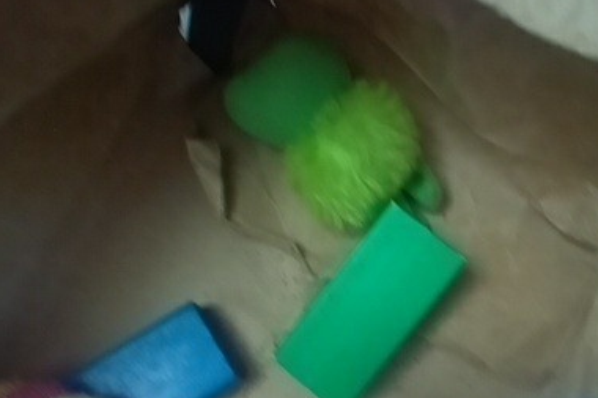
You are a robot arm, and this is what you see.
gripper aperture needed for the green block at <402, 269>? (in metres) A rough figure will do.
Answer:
about 0.03 meters
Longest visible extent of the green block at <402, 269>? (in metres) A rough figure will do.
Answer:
about 0.06 meters
